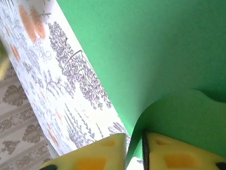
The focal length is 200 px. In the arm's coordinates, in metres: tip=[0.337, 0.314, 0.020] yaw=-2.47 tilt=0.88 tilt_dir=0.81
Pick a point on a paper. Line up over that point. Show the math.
Paper: pixel (173, 20)
Spot straight below the gripper: (136, 141)
Offset right in the image ≈ 0.010 m
Offset up in the image ≈ 0.060 m
Image right, in the arm's axes = (cos(yaw), sin(yaw)) = (cos(-2.47), sin(-2.47)) = (-0.783, -0.622)
Image up, in the arm's axes = (-sin(yaw), cos(yaw)) = (0.622, -0.783)
Move = offset right × image right + offset up × image up = 0.010 × (-0.783, -0.622) + 0.060 × (0.622, -0.783) = (0.029, -0.053) m
Goal = tip + move = (0.337, 0.314) + (0.029, -0.053) = (0.366, 0.261) m
Distance to move = √(0.029² + (-0.053)²) = 0.060 m
Lined up already (within 0.02 m)? 0.060 ≥ 0.02, so no
